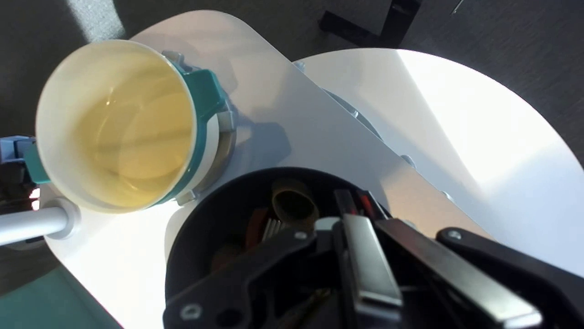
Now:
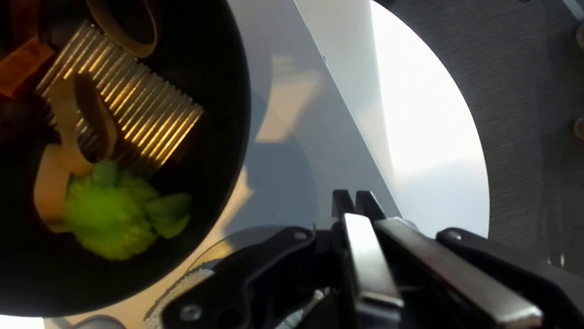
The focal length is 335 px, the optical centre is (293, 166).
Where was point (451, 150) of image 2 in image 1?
[528, 147]
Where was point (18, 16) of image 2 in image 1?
[238, 234]
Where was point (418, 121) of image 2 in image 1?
[483, 133]
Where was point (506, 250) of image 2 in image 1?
on the gripper
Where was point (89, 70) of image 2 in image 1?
hidden
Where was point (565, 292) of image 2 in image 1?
on the gripper
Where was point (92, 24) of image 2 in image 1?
[274, 219]
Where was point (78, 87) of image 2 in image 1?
hidden
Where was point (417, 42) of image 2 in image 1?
[453, 67]
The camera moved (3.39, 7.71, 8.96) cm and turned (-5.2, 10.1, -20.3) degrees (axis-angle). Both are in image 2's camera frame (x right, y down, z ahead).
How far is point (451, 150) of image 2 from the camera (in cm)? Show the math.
Match in image 1: (528, 147)
Lens distortion: small
Corrected for the turn = (528, 147) rotated by (5.2, -10.1, 20.3) degrees = (448, 185)
Shift in y = 185 - 150 = 35 px
Pixels from centre = 185 - 166 = 19 px
Depth = (focal length × move down - pixels from centre × move ahead) / shift = (335 × 7.71 - 19 × 8.96) / 35 = (2582.85 - 170.24) / 35 = 2412.61 / 35 = 68.9 cm
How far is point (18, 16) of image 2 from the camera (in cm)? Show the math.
Match in image 1: (238, 234)
Lens distortion: small
Corrected for the turn = (238, 234) rotated by (5.2, -10.1, 20.3) degrees = (161, 171)
Shift in y = 171 - 16 = 155 px
Pixels from centre = 171 - 166 = 5 px
Depth = (focal length × move down - pixels from centre × move ahead) / shift = (335 × 7.71 - 5 × 8.96) / 155 = (2582.85 - 44.8) / 155 = 2538.05 / 155 = 16.4 cm
